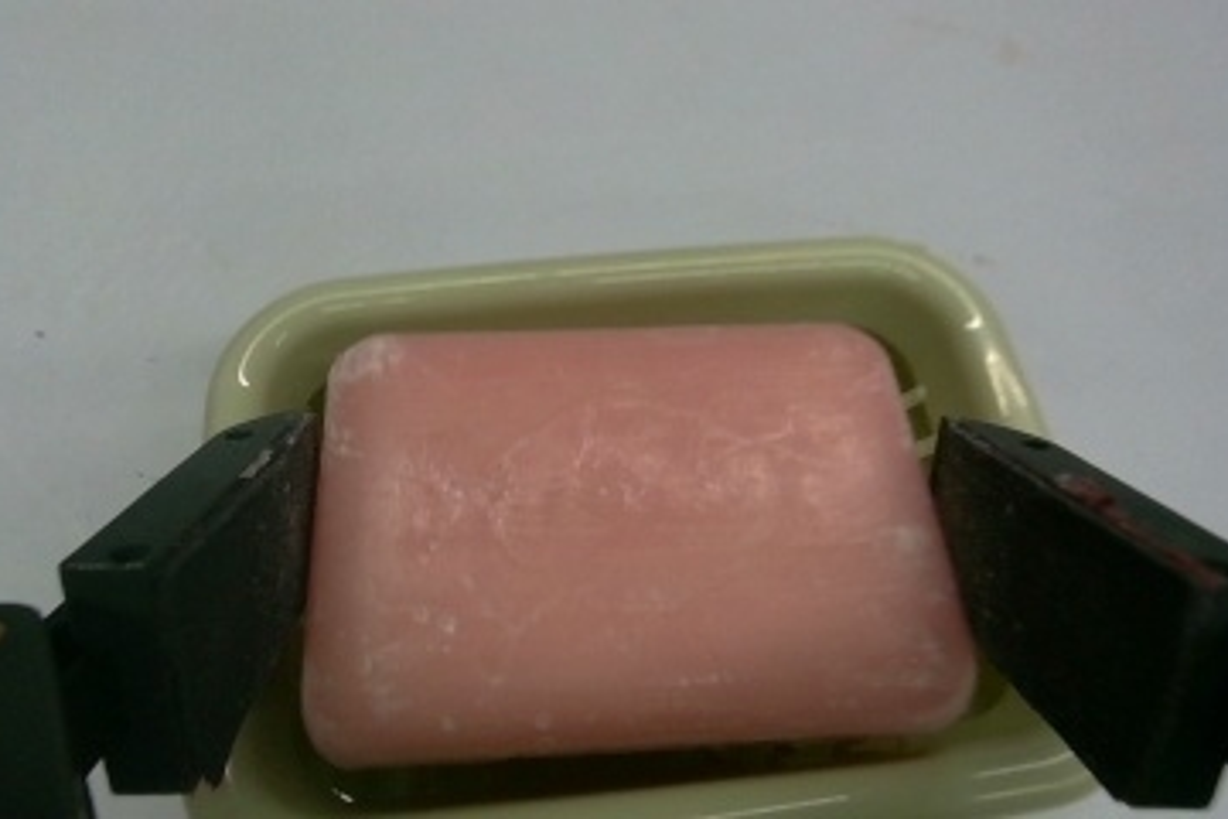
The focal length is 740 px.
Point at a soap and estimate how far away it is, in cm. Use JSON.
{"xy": [632, 568], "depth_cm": 8.4}
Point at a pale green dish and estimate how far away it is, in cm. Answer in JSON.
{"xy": [994, 769], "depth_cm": 8.8}
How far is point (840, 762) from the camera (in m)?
0.09
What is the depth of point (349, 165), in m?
0.17
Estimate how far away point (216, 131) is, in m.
0.17
